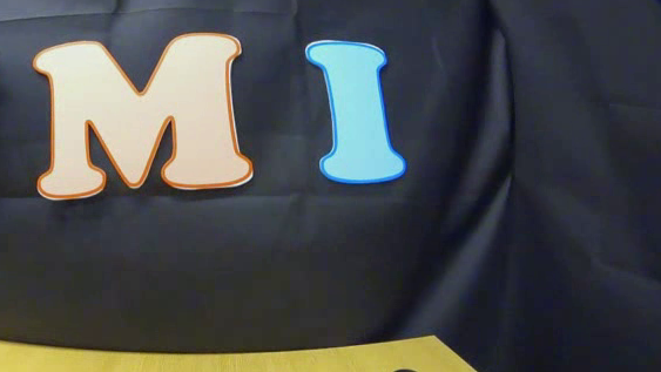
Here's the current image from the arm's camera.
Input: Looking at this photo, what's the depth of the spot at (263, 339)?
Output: approximately 62.9 cm
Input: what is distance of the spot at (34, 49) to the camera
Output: approximately 45.8 cm
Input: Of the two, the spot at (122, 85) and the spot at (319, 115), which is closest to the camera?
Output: the spot at (122, 85)
